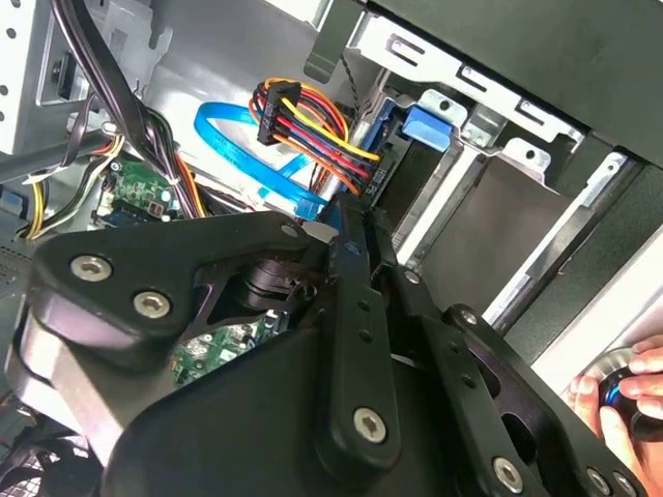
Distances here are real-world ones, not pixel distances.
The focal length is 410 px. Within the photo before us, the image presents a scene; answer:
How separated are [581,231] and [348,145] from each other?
8.7 centimetres

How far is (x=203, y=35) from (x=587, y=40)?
24.5cm

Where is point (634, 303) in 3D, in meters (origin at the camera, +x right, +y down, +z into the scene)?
(0.259, 0.049, 0.345)

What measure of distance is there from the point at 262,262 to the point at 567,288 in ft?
0.369

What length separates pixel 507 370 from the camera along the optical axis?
0.336 ft

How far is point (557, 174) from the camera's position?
0.141 m

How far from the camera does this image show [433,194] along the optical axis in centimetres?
15.9

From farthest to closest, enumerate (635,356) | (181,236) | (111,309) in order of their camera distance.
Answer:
(635,356), (181,236), (111,309)

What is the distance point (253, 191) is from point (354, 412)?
21.2cm

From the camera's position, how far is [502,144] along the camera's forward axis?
14.6 centimetres

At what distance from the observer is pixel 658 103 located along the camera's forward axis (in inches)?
4.82

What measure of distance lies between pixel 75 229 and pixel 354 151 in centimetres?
29.4

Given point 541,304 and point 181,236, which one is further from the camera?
point 541,304

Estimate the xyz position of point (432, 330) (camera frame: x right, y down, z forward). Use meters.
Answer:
(0.024, 0.020, 0.096)

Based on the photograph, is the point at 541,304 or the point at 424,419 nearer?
the point at 424,419

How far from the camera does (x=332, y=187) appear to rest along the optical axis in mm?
166

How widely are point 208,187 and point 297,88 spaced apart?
0.148 meters

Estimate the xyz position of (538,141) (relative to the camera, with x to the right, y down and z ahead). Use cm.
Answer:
(7.3, -3.7, 14.3)

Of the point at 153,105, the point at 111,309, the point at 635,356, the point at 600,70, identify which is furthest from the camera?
the point at 635,356

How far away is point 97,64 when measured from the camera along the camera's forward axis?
0.568 ft

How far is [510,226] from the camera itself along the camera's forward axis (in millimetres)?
209

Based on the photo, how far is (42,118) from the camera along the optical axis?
0.699ft

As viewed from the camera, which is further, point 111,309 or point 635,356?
point 635,356
